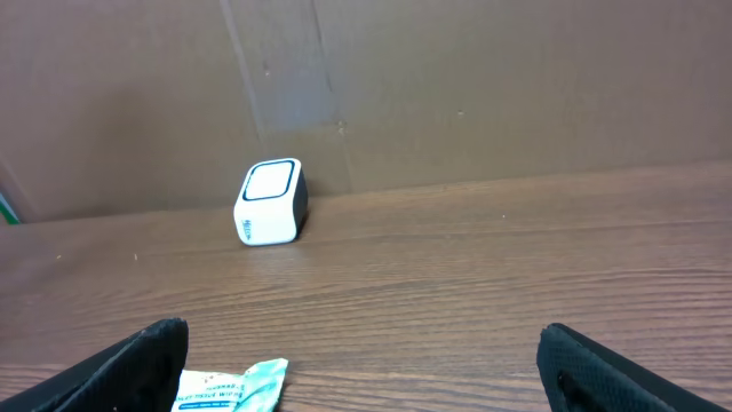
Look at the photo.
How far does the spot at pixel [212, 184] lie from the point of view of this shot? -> Somewhere near 72.5cm.
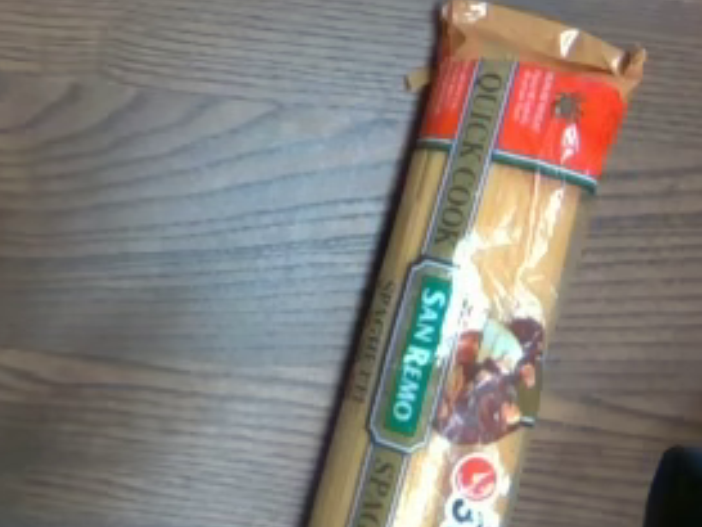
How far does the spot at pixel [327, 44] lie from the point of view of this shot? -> Somewhere near 39.4cm.
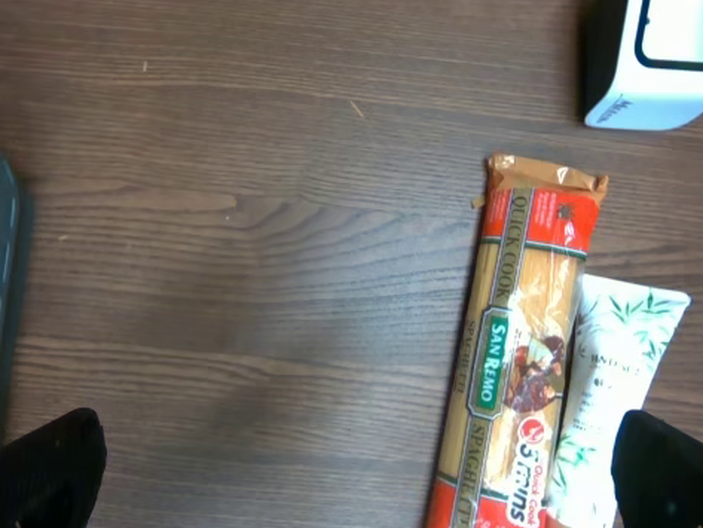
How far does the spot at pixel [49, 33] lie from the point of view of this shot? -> Somewhere near 38.5cm.
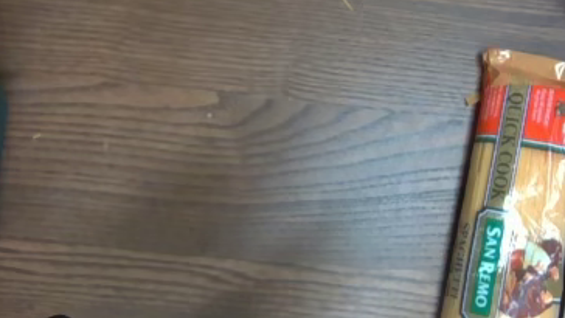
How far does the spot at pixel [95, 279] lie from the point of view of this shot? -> Somewhere near 38.3cm.
